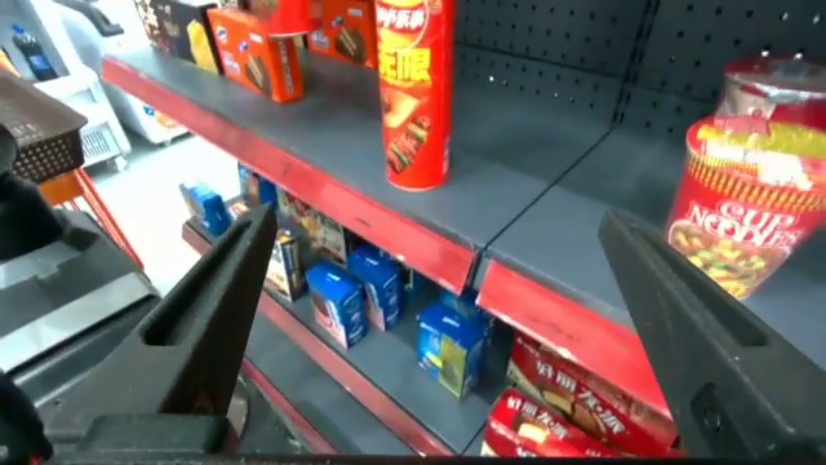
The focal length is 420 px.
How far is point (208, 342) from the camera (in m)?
0.081
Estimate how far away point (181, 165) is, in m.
2.209
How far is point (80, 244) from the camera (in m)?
0.518
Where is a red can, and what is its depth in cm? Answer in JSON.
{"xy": [414, 21], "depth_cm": 32.3}
